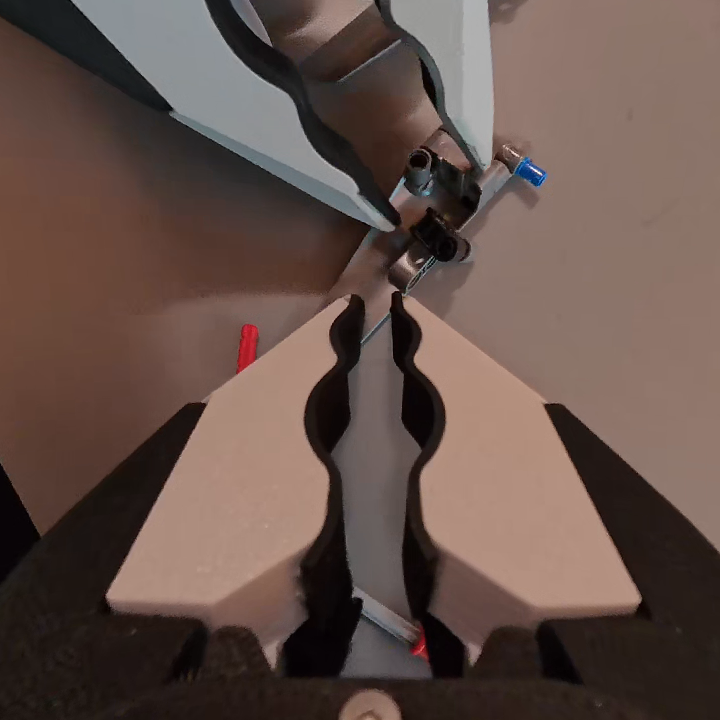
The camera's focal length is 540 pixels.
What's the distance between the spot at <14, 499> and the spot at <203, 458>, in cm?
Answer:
The distance is about 22.4 centimeters.
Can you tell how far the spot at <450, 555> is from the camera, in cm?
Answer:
Around 6.9 centimeters.
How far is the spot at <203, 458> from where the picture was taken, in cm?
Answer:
Somewhere near 8.4 centimeters.
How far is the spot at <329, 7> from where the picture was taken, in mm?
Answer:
Depth: 169 millimeters.
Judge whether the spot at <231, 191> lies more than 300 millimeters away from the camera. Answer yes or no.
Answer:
No
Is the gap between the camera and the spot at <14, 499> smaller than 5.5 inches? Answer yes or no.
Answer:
No
